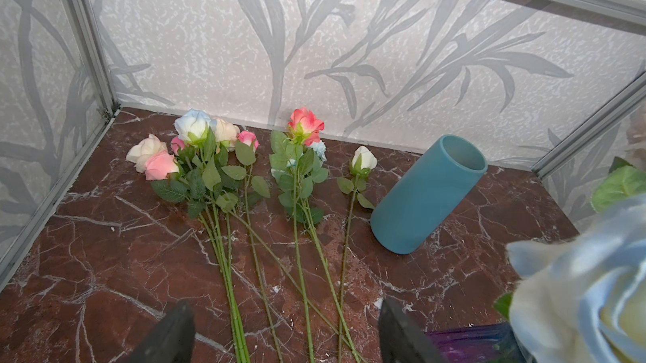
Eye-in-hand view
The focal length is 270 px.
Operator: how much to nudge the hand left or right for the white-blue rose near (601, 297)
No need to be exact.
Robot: Looks like 10 centimetres right.
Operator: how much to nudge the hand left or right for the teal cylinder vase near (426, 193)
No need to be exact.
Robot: Looks like 22 centimetres right.
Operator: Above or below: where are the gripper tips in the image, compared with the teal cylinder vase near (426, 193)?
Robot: The gripper tips appear below the teal cylinder vase near (426, 193) in the image.
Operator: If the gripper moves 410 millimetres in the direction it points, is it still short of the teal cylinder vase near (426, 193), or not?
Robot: No
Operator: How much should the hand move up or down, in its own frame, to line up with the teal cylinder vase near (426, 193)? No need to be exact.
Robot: You'd move 14 centimetres down.
